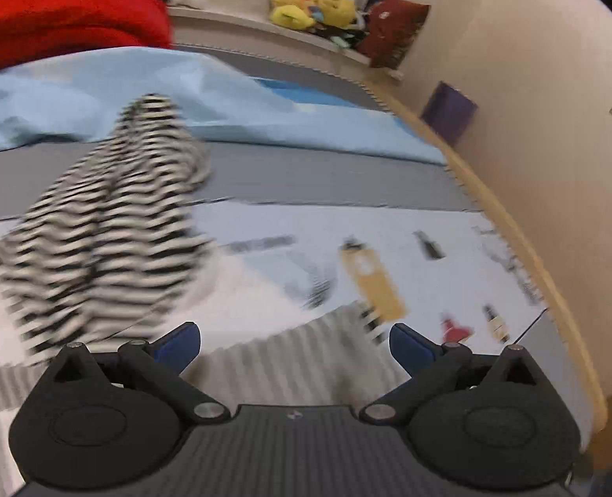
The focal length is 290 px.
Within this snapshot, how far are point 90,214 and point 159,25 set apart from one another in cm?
39.9

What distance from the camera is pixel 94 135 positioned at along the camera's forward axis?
337mm

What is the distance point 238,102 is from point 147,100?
0.156 m

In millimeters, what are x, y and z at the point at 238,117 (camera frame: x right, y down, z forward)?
(-110, -217, 441)

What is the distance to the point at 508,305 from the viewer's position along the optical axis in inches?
18.35

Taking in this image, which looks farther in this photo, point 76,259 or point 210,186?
point 210,186

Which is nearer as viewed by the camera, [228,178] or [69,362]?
[69,362]

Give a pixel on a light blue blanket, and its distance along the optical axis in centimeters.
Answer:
[265,114], 48.8 centimeters

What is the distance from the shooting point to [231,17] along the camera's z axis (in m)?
0.718

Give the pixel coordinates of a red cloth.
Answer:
(70,23)

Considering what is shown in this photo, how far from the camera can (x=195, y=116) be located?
1.318ft

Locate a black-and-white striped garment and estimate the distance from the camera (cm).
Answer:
[108, 227], 24.2 cm

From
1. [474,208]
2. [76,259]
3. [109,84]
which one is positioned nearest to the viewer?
[76,259]

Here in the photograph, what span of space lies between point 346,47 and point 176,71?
0.878 metres

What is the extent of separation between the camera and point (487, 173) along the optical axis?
98.0 centimetres

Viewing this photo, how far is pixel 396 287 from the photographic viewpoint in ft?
1.231

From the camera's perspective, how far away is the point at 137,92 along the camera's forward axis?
35.8cm

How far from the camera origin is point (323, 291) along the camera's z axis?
1.061 ft

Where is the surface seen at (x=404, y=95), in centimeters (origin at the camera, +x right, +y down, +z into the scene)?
(44.0, -68.3, 112.1)

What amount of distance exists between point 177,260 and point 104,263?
72 mm
